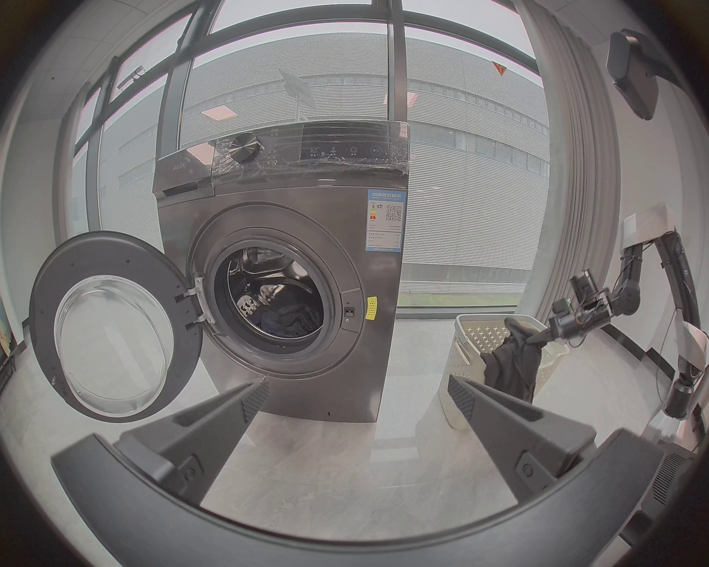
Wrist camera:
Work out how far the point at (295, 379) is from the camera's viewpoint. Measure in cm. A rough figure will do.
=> It's roughly 49 cm from the lens.
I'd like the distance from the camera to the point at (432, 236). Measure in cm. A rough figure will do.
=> Depth: 109 cm.
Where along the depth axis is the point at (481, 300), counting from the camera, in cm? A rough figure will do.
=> About 128 cm from the camera.
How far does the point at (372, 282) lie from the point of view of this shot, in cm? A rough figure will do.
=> That's 38 cm.
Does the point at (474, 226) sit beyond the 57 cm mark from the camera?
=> Yes
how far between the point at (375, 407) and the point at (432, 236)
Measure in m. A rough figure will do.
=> 0.96 m or so.
